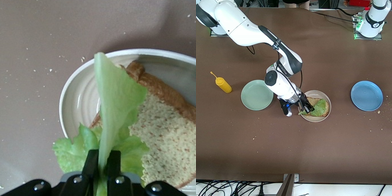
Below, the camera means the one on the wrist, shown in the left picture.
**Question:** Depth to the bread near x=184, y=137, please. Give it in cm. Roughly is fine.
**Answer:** 18 cm

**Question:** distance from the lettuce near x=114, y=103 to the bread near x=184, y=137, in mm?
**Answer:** 73 mm

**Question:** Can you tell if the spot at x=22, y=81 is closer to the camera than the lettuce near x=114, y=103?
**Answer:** no

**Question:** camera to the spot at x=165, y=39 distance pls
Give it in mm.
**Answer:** 158 mm

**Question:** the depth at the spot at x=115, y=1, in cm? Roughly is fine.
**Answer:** 16 cm

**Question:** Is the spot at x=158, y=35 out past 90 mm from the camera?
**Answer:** yes

